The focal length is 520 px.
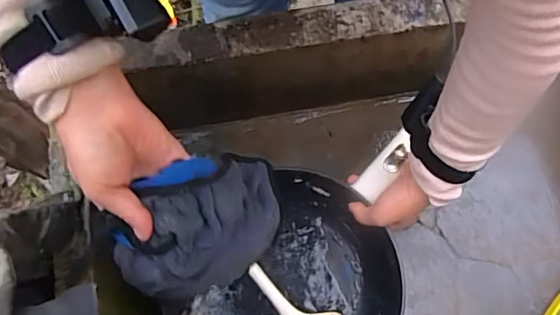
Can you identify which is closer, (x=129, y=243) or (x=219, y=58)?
(x=129, y=243)

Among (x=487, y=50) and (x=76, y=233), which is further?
(x=76, y=233)

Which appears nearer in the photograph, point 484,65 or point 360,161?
point 484,65

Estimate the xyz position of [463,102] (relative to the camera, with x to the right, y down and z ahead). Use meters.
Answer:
(0.149, -0.045, 0.403)

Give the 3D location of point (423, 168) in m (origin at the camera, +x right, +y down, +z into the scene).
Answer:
(0.142, 0.011, 0.495)

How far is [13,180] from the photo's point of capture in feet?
4.389

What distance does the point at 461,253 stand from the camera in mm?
715

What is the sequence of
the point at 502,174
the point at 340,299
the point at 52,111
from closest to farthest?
the point at 52,111
the point at 340,299
the point at 502,174

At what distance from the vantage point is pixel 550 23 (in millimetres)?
302

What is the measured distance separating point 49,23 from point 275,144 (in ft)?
1.403

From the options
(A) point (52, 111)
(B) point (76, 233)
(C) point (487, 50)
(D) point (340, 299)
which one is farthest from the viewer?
(D) point (340, 299)

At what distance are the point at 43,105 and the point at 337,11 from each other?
0.319 meters

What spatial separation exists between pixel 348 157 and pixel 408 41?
0.217m

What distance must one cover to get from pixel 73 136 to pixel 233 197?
141 mm

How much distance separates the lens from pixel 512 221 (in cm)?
71.3

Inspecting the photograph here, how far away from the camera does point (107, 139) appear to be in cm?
40.5

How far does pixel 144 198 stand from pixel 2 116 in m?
0.582

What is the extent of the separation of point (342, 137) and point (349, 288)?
0.743ft

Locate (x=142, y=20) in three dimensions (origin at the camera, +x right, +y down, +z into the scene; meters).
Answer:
(-0.100, -0.101, 0.396)

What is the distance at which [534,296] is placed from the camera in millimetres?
688

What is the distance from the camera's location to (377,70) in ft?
2.209

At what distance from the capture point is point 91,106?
398 millimetres

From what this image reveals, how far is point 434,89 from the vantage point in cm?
51.3
